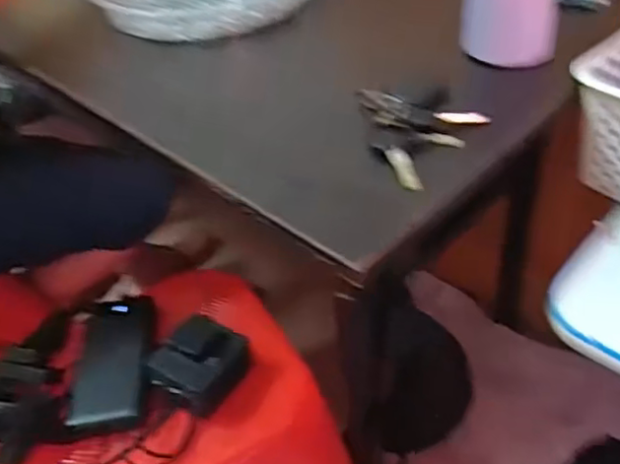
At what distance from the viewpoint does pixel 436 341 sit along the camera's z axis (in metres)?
0.80

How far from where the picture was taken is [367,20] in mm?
746

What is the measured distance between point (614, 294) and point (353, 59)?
1.344 feet

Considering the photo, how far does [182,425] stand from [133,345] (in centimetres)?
11.5

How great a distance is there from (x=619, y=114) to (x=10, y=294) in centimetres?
77.0

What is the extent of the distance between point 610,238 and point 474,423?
1.510 ft

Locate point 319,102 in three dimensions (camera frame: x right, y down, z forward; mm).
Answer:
(13, -156, 768)

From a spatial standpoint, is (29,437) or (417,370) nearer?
(29,437)

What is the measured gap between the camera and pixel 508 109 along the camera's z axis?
53.6cm

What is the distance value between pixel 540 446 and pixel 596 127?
1.735 feet

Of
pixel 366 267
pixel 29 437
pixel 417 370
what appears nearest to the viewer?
pixel 366 267

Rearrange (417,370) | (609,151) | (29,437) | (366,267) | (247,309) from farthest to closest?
(417,370) > (247,309) > (29,437) > (609,151) > (366,267)

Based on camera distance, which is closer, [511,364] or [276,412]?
[276,412]

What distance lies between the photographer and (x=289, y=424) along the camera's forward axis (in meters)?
0.64

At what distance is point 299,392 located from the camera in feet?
2.13

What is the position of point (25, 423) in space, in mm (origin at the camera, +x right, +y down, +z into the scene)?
(-258, 173, 616)

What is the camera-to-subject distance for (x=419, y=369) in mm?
821

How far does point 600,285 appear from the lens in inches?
19.85

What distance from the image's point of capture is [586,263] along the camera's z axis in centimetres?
51.8

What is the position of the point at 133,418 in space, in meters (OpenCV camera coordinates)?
(-0.168, 0.179, 0.642)

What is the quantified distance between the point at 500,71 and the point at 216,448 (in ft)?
1.42

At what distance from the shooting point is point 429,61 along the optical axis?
2.509 ft

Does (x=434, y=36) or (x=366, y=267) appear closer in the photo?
(x=366, y=267)
